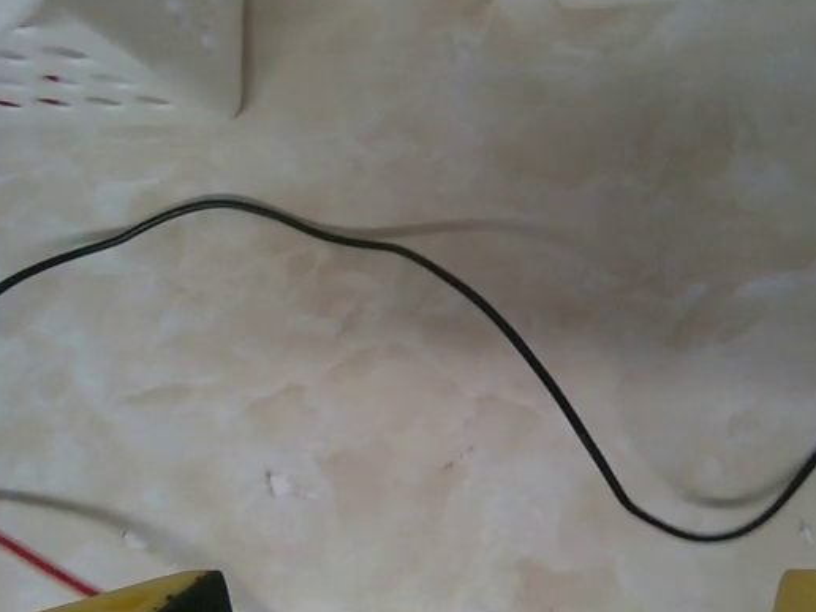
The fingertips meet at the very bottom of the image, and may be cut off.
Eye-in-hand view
Would a 14 centimetres advance of the TCP along its approach vector fall short of the white basket @ 141,52? No.
You're trying to reach the white basket @ 141,52. Move left or right? Left.
